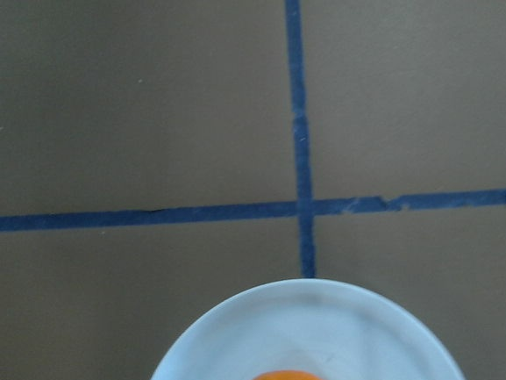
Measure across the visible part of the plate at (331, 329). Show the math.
Real span: about 15.3 cm
Edges: (169, 350), (445, 350)
Span in pixels = 445 - 169 = 276 px
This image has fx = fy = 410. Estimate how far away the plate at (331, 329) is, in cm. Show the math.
Distance = focal length * real span / span in pixels = 410 * 15.3 / 276 = 22.7 cm
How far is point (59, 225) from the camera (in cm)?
25.4
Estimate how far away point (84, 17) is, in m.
0.27
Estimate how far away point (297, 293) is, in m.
0.23
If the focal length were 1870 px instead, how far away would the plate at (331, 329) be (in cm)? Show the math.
Distance = focal length * real span / span in pixels = 1870 * 15.3 / 276 = 103.7 cm
